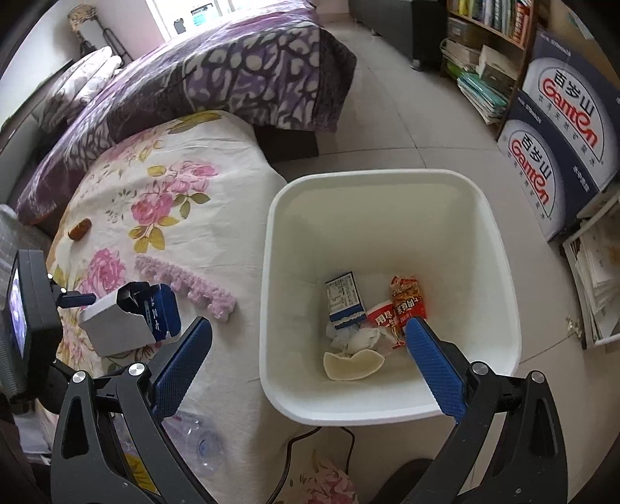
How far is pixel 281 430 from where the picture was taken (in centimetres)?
17.3

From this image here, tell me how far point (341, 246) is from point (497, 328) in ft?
0.747

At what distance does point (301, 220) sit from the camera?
0.259m

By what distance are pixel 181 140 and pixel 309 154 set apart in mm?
354

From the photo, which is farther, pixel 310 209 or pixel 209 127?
pixel 209 127

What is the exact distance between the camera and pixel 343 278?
16.05 inches

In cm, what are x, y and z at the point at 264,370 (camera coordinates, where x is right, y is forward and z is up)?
(-3.5, 16.4, -8.9)

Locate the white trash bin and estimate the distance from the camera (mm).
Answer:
(387,225), 282 mm

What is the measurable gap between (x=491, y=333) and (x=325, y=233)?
228 mm

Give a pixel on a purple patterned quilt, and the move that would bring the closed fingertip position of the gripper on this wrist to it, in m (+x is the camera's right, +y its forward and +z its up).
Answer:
[217,73], offset (-0.180, 0.210, 0.383)

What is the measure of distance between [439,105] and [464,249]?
0.730 m

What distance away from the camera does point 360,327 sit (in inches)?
14.61

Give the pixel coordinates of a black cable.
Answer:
(288,453)

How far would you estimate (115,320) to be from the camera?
0.160 m

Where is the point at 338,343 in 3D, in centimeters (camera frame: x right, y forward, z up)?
(4.5, 36.7, -14.6)

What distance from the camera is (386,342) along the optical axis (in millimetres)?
359

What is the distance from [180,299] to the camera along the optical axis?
0.201 metres

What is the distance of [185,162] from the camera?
292mm

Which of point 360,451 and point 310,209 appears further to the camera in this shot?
point 360,451

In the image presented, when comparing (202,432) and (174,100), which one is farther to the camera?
(174,100)
